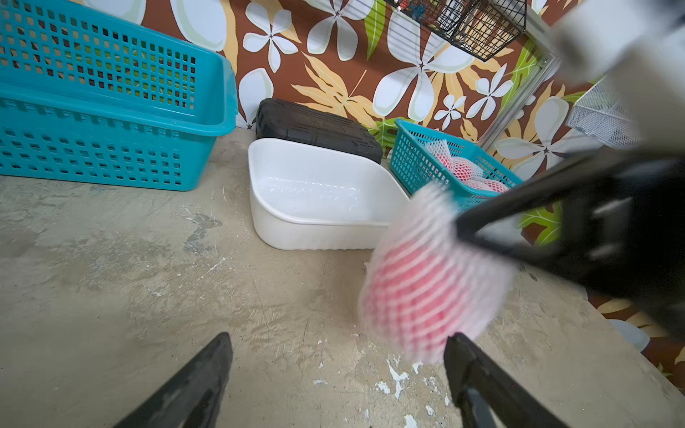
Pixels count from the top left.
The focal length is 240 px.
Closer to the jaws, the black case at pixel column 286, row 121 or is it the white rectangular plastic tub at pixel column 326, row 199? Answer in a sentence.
Weighing the black case against the white rectangular plastic tub, the one closer to the hand is the white rectangular plastic tub.
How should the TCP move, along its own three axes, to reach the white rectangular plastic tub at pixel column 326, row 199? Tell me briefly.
It's 24 mm left, 81 mm down and 312 mm forward.
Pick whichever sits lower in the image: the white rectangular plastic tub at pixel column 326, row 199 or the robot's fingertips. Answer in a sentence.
In the image, the robot's fingertips appear lower than the white rectangular plastic tub at pixel column 326, row 199.
